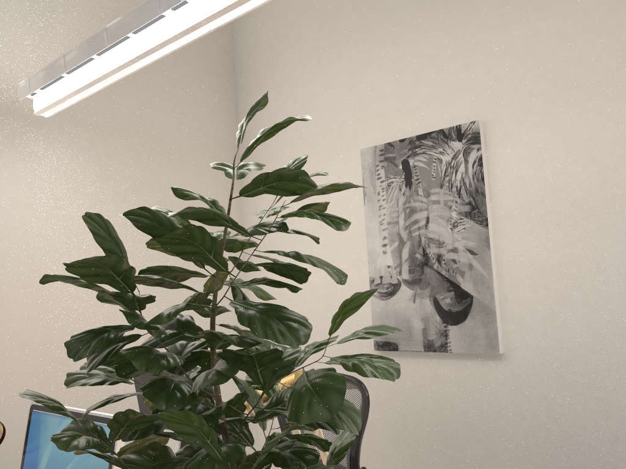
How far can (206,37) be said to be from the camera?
3818mm

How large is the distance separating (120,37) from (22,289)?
1.43 metres

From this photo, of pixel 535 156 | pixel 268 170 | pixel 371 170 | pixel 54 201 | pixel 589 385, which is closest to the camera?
pixel 589 385

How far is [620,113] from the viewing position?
2.40 m

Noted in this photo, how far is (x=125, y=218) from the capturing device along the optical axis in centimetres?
317

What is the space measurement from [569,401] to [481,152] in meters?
1.26

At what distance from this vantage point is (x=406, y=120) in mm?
3087

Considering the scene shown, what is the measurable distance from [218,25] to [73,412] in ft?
4.13

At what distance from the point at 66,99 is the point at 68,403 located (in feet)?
5.05

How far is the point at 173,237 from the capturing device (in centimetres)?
68

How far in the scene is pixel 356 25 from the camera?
131 inches

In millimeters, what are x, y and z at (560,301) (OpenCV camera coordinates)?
(1158, 277, 2540)

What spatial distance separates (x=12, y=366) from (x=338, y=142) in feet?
7.10

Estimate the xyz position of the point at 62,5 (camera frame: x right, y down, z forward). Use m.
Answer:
(-1.39, -1.32, 3.01)

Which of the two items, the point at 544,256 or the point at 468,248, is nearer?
the point at 544,256

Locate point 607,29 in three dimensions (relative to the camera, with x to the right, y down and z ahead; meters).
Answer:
(1.33, -0.97, 2.45)

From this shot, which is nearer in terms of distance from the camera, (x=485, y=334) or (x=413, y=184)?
(x=485, y=334)

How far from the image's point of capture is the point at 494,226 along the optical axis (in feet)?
9.01

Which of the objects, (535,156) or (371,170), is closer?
(535,156)

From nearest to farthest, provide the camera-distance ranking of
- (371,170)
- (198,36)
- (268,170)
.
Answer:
(198,36) < (371,170) < (268,170)

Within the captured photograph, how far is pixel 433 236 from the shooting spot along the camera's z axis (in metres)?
2.91

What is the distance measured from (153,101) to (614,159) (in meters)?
2.60

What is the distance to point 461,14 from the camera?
9.49ft
